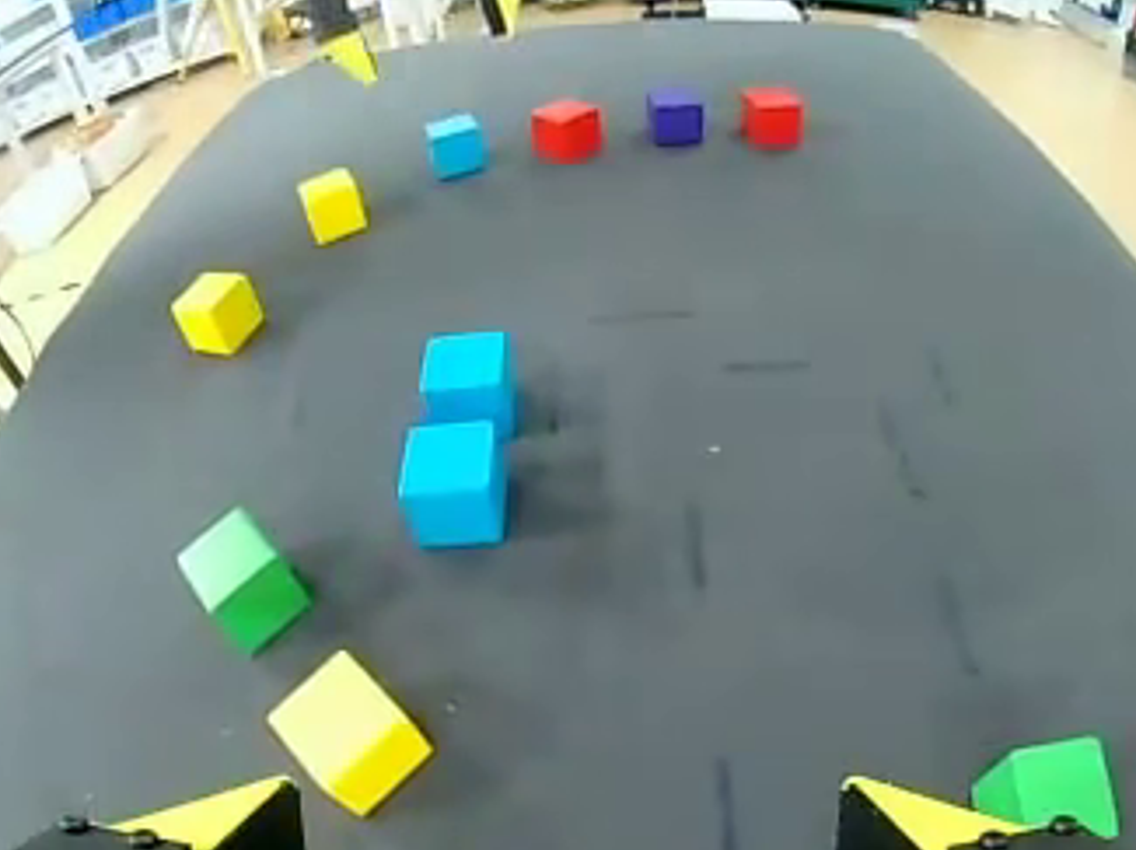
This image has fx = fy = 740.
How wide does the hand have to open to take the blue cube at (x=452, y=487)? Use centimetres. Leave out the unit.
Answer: 3
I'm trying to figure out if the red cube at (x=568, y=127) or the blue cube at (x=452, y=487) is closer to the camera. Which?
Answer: blue cube
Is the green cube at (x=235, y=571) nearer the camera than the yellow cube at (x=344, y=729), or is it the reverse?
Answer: yellow cube
